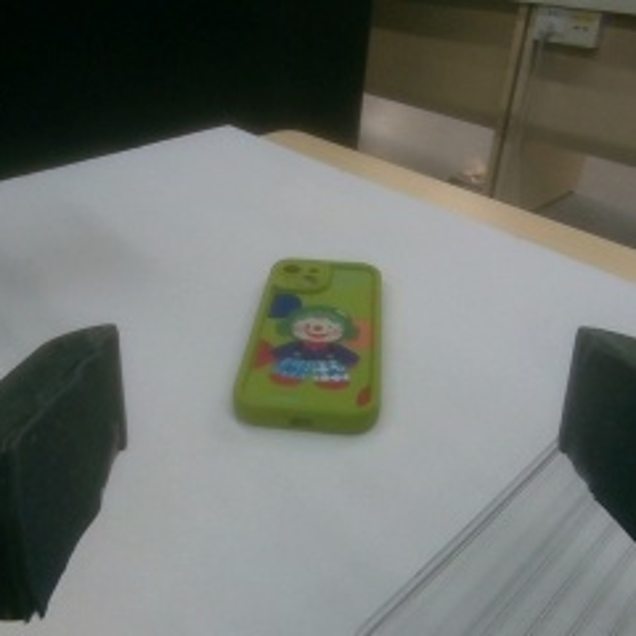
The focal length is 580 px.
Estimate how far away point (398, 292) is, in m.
0.393
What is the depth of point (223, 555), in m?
0.229
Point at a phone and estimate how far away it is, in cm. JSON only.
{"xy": [308, 377], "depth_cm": 30.3}
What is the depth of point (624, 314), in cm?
37.3
